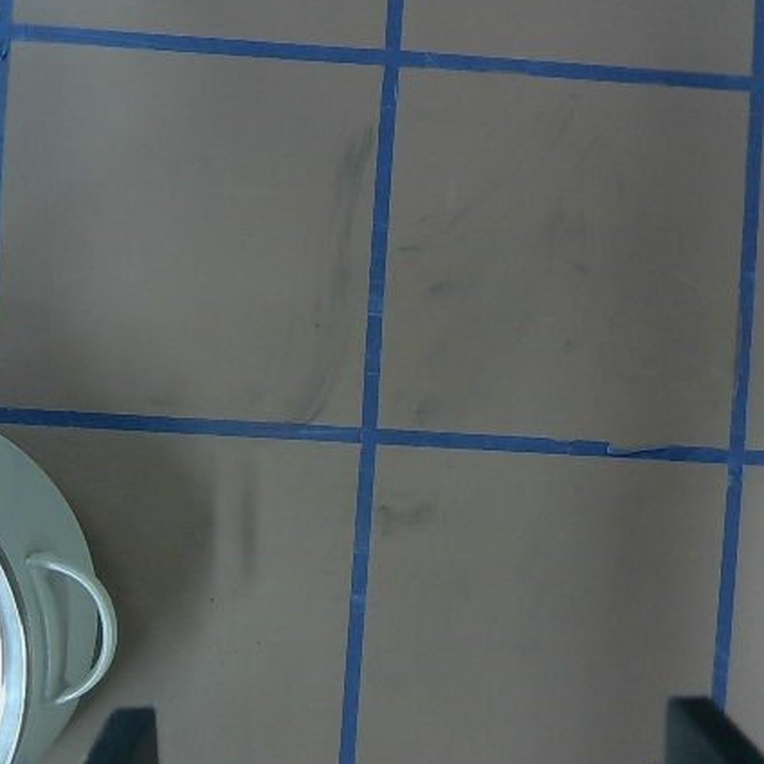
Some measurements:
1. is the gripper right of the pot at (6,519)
Yes.
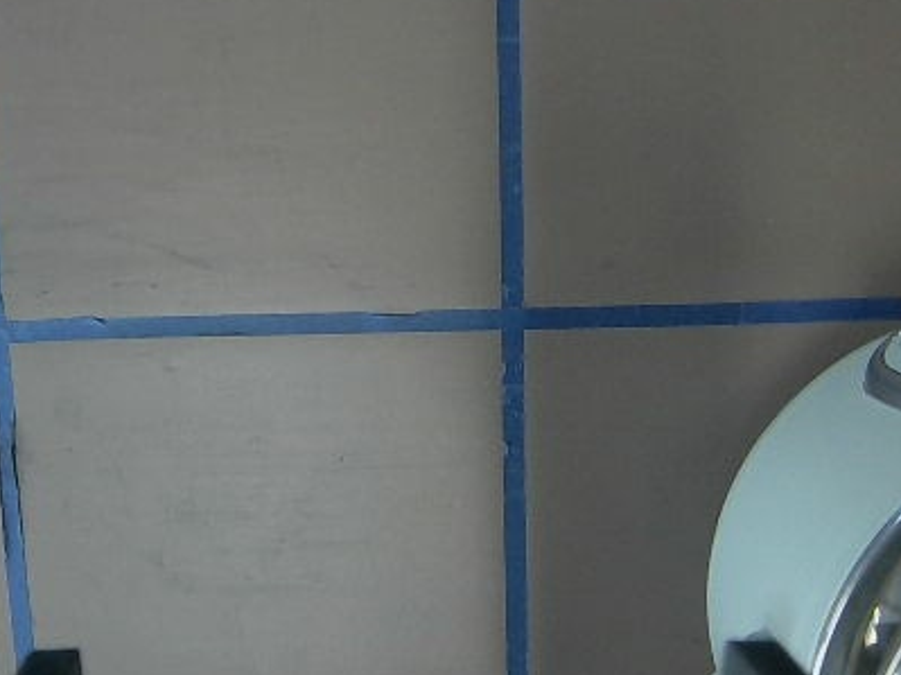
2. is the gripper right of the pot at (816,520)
No.
